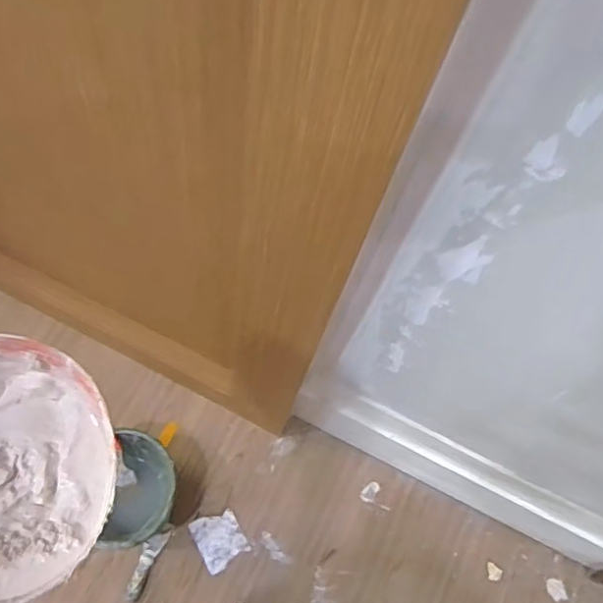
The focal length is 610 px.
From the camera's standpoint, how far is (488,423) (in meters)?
1.264

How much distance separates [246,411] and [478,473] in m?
0.509

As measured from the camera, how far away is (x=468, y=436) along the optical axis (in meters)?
1.284

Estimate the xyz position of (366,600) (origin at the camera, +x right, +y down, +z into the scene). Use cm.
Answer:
(14.7, 68.0, 135.3)

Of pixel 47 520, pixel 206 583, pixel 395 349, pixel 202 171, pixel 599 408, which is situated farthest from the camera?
pixel 206 583

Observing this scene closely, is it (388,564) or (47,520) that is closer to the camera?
(47,520)

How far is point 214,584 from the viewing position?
52.21 inches

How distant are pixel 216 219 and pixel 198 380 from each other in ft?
2.069

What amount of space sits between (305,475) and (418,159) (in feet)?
3.222

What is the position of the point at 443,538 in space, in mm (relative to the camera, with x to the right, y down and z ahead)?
(329, 556, 1421)

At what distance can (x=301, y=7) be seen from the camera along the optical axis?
1.498 ft

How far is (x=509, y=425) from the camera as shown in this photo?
1.243 m

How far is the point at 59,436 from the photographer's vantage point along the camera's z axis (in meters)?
0.493

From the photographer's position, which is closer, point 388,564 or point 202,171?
point 202,171

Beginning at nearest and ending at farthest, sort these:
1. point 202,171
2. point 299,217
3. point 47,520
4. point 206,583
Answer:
point 47,520, point 299,217, point 202,171, point 206,583

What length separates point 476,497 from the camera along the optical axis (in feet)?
4.771

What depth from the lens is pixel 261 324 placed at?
0.968 m

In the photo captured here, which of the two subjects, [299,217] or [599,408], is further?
[599,408]

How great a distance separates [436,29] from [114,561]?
4.237ft

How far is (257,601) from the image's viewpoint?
1331 mm

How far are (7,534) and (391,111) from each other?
1.490 ft

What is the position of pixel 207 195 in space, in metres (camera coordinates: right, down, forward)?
(-0.127, -0.140, 0.815)

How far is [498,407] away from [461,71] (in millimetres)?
857
